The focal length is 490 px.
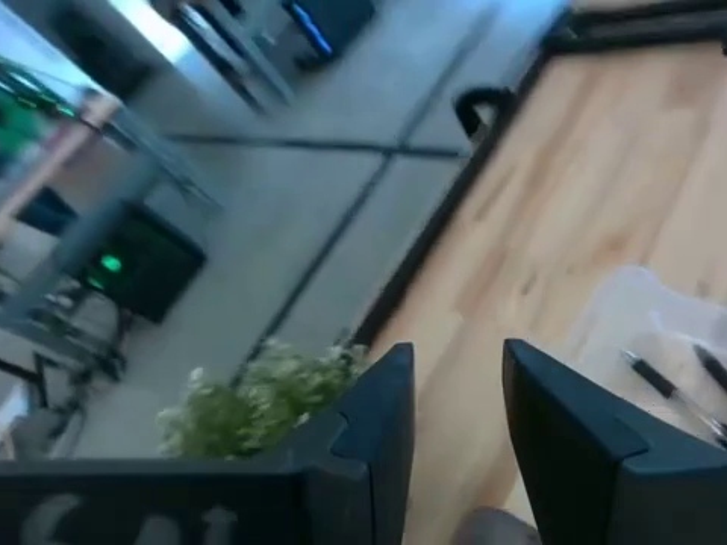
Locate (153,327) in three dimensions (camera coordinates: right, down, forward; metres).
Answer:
(-1.076, 0.287, 2.642)

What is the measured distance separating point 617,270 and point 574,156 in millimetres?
171

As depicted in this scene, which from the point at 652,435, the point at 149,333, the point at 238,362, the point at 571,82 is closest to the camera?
the point at 652,435

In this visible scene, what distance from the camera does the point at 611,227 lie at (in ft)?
1.550

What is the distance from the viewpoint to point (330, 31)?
3.047 metres

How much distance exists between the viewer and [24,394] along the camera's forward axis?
2752 millimetres

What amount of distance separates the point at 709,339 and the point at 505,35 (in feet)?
7.535

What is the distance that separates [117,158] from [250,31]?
3.830 feet

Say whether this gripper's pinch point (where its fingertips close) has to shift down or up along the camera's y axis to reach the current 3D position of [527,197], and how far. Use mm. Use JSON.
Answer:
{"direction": "up", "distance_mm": 108}

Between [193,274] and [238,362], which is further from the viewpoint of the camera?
[193,274]

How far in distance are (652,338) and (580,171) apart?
0.223 meters

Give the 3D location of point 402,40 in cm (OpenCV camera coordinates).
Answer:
(23.0, -135.3, 284.8)

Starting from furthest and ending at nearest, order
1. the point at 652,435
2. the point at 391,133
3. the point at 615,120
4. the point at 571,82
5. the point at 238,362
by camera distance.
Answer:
the point at 391,133 → the point at 238,362 → the point at 571,82 → the point at 615,120 → the point at 652,435

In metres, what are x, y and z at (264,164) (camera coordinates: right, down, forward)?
(-0.580, -0.643, 2.990)

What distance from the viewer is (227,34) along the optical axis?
295.9cm

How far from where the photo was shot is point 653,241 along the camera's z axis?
43.8 centimetres

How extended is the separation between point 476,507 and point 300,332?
1.579 meters

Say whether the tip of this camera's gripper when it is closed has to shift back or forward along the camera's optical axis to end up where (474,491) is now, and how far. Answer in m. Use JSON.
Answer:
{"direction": "forward", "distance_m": 0.300}

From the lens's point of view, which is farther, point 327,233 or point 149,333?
point 149,333

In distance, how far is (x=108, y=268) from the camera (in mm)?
2560

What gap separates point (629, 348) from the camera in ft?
1.306

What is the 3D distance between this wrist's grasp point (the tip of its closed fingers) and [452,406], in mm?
379

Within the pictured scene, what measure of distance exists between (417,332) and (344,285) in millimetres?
1424

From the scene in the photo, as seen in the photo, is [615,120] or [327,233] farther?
[327,233]

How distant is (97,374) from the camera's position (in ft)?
8.901

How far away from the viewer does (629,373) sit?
387 mm

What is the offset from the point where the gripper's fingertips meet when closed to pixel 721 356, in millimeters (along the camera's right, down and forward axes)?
(258, 45, 245)
